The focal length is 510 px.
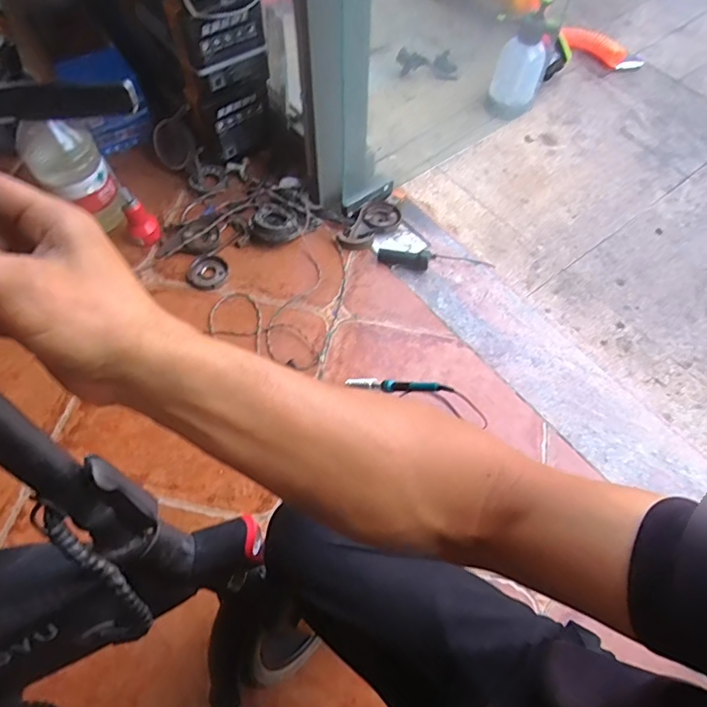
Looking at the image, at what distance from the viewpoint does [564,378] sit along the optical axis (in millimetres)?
1095

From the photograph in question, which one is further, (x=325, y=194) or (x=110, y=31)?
(x=110, y=31)

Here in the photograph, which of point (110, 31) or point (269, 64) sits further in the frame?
point (110, 31)

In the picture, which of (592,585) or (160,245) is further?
(160,245)

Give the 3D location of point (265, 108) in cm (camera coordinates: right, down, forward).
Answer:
(-22.2, -62.1, 128.6)

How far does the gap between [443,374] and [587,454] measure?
329 mm

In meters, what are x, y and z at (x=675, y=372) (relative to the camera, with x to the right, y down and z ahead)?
(0.766, 0.045, 1.204)

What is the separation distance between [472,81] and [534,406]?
1.183 meters

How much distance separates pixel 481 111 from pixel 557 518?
161.6 cm

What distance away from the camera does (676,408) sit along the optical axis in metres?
1.161

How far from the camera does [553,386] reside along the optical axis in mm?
1086

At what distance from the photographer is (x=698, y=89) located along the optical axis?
5.408 ft

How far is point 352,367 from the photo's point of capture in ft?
3.609

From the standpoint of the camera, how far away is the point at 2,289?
19.6 centimetres

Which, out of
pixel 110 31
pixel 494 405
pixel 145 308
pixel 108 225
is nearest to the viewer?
pixel 145 308

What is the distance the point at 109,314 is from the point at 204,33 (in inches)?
43.62

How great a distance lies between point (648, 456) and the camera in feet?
3.341

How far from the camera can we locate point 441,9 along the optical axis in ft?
5.359

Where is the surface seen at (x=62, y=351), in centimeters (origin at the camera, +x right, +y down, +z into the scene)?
(-12.0, -0.1, 21.0)

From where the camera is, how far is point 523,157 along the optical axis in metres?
1.490

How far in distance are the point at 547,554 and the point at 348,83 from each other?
1.008 metres

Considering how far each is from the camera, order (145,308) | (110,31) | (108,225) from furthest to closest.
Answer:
(110,31) > (108,225) > (145,308)

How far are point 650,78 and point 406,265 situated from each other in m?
1.217
